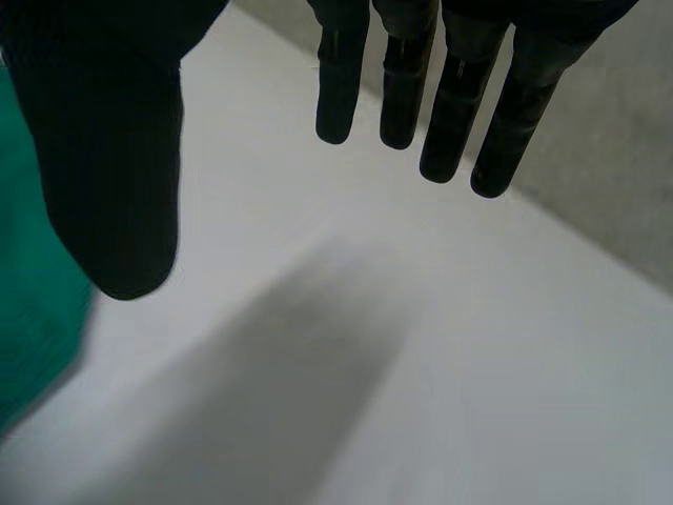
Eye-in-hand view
* **deeper of point <498, 75> and point <534, 412>:** Point <498, 75>.
* **distance camera to point <608, 283>:** 54.0cm.
* **point <307, 61> compared to point <522, 386>, nearer:** Point <522, 386>.
* **straight-line distance point <534, 412> to point <608, 283>:** 25.2cm.
* **estimated depth of point <669, 317>:** 53.6cm.
